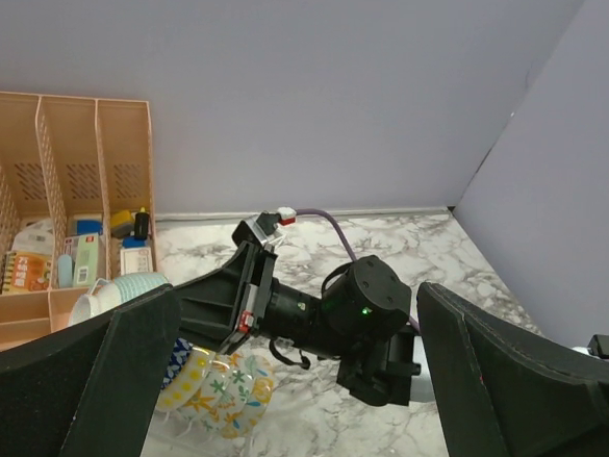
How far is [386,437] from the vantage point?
2.189 ft

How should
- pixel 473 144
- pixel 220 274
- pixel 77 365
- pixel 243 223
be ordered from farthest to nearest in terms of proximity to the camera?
1. pixel 473 144
2. pixel 243 223
3. pixel 220 274
4. pixel 77 365

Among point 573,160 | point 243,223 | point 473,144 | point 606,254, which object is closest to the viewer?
point 243,223

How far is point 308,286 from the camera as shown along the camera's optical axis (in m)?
0.87

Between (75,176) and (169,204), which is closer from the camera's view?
(75,176)

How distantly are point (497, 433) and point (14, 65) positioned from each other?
0.80m

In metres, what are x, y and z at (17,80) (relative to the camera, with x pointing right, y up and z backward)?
(-0.453, 0.233, -0.660)

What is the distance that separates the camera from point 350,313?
1.183ft

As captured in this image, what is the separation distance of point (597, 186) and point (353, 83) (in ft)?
1.84

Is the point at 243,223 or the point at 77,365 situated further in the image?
the point at 243,223

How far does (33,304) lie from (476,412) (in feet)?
2.33

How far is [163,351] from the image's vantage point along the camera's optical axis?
136mm

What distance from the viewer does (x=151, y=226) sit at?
0.81 metres

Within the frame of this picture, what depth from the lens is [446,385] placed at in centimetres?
11.5

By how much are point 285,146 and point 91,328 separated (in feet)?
2.68

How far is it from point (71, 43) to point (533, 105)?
97.6 cm

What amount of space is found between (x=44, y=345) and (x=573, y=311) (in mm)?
1059

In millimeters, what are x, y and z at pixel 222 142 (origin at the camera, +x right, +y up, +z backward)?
(-167, 175, -839)

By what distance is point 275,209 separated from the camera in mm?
1007

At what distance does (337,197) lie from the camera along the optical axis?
1046 mm

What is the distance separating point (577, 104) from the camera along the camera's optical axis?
0.88 m

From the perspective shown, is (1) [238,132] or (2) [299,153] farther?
(2) [299,153]

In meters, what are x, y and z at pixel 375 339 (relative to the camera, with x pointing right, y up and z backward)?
(0.069, -0.108, -0.390)
